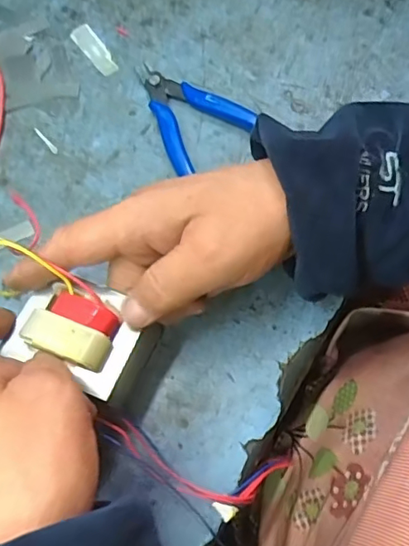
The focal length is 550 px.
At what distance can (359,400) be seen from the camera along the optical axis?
336 millimetres

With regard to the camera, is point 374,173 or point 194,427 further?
point 194,427

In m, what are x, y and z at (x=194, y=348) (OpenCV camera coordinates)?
(-0.005, 0.048, 0.345)

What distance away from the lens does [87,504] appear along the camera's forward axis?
8.46 inches

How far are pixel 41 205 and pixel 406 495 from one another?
11.88 inches

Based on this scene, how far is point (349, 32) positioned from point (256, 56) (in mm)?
77

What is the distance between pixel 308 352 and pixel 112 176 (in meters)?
0.184

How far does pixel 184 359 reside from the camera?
0.343m

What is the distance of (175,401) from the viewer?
0.333 m

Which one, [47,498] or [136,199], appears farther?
[136,199]

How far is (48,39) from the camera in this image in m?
0.454

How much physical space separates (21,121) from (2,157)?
3.2cm

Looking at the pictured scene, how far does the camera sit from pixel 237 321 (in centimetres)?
34.9

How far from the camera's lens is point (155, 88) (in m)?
0.420

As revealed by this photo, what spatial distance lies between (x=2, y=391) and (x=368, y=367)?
236 mm

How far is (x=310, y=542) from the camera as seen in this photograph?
0.310 metres

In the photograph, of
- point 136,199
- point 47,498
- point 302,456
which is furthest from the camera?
point 302,456

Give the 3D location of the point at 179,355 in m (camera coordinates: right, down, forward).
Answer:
(-0.015, 0.053, 0.345)

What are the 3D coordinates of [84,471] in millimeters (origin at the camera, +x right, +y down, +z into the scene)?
(-47, 79, 220)

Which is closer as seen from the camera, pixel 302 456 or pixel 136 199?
pixel 136 199

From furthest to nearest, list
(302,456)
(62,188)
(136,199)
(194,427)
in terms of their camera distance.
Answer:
1. (62,188)
2. (302,456)
3. (194,427)
4. (136,199)

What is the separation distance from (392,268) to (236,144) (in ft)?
0.504

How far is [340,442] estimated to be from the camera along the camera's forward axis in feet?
1.061
